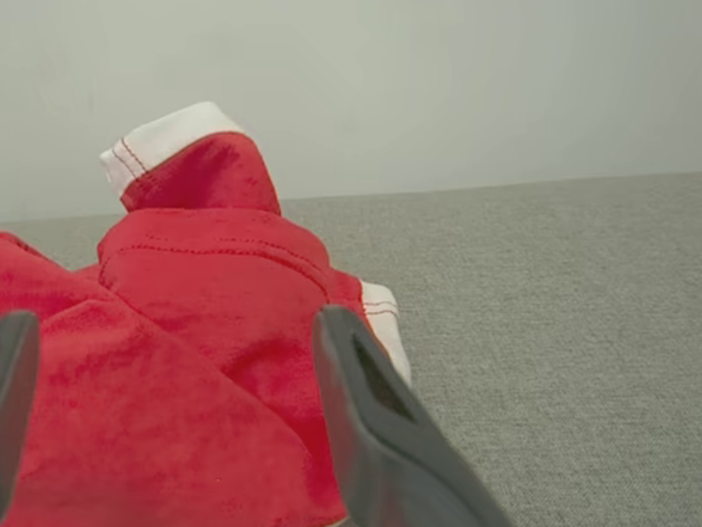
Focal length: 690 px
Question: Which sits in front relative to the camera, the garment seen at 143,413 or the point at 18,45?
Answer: The garment seen at 143,413.

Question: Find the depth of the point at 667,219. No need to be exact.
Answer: Roughly 41 cm.

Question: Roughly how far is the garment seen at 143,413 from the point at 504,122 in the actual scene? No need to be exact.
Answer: Roughly 48 cm.

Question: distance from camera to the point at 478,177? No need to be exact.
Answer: Roughly 62 cm.

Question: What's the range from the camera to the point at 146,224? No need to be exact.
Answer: Roughly 23 cm.

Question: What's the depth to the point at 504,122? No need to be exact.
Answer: Roughly 60 cm.

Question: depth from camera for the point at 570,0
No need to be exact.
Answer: Roughly 57 cm.

